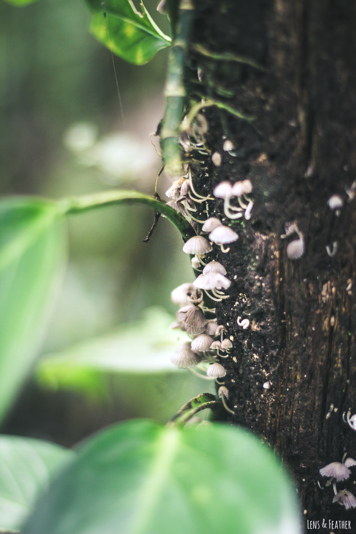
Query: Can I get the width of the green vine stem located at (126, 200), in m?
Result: 0.004m.
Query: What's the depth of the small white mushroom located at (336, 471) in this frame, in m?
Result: 0.124m.
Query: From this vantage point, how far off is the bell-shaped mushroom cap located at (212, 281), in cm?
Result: 12.6cm.
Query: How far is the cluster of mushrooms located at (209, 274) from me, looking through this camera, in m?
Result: 0.127m.
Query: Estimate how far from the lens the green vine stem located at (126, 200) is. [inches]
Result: 4.6in.
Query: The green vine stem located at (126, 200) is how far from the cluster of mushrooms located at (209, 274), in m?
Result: 0.036m.
